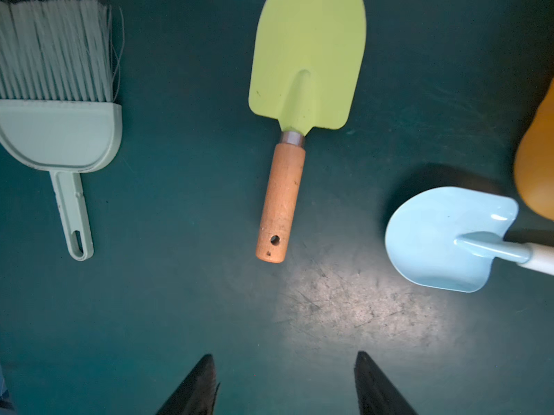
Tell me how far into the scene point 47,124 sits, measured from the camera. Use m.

About 0.207 m

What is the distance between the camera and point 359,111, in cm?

About 17.3 cm

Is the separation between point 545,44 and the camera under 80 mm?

Nope

